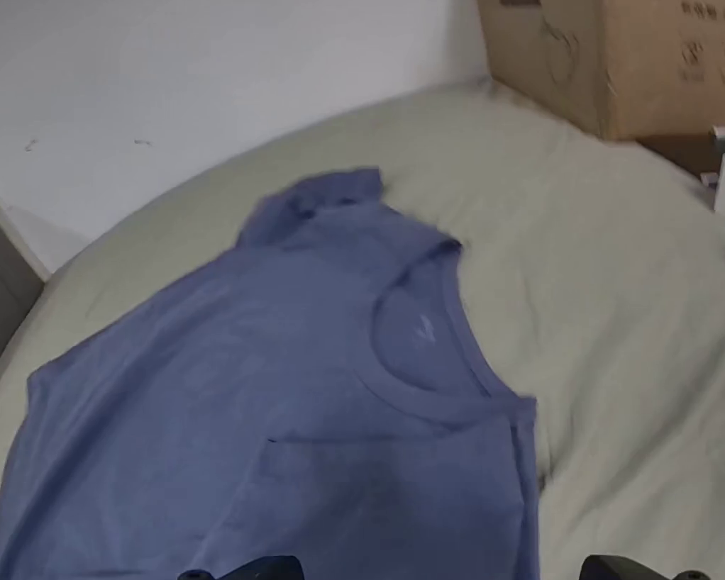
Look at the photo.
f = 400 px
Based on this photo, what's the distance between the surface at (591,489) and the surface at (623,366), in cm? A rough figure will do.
The distance is about 9 cm.
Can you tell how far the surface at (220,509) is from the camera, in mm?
It's roughly 243 mm from the lens.
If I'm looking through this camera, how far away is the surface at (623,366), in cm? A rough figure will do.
22 cm or so.
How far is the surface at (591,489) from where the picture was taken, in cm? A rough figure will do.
I'd estimate 17 cm.
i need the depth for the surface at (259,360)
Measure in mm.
Roughly 345 mm from the viewpoint.
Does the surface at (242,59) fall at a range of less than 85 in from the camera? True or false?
true
